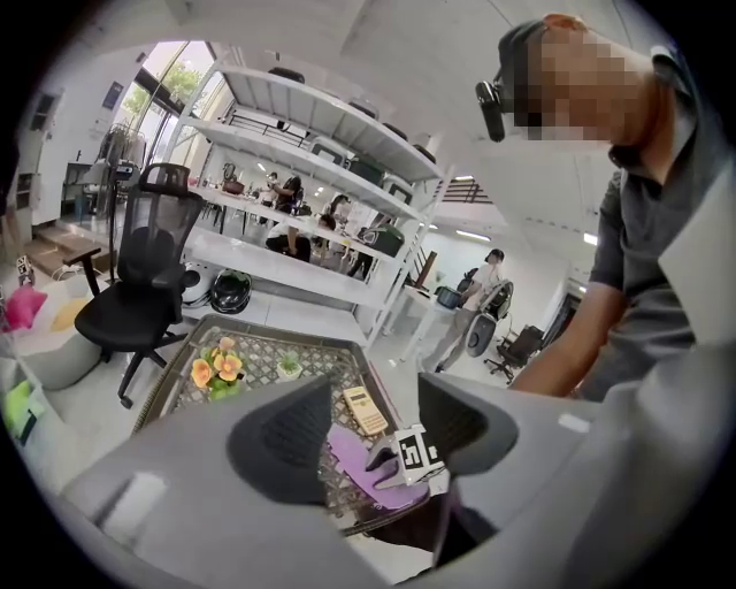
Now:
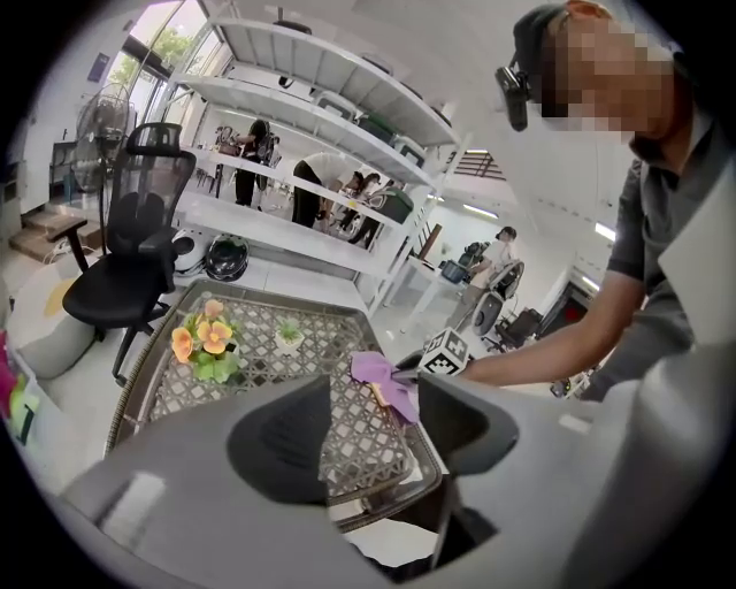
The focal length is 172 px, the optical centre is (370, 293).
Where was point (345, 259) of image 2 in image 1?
[342, 292]
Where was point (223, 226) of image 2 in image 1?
[227, 262]
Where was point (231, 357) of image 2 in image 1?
[241, 384]
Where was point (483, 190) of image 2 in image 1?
[473, 215]
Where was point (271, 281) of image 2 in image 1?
[272, 314]
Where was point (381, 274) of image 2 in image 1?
[378, 305]
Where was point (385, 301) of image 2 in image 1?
[384, 331]
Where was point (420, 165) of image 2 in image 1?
[408, 201]
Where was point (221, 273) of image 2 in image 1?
[225, 306]
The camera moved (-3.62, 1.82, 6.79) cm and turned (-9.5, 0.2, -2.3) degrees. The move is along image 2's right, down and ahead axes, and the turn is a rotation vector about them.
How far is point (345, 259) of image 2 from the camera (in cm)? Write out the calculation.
In image 1: (342, 292)
Lens distortion: small
Corrected for the turn = (342, 292) rotated by (9.5, -0.2, 2.3) degrees = (342, 262)
Shift in x = 342 - 345 = -3 px, too small to triangulate
Estimated depth ≈ 132.5 cm
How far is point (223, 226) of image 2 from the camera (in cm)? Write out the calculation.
In image 1: (227, 262)
Lens distortion: too large to triangulate
Estimated depth ≈ 84.7 cm
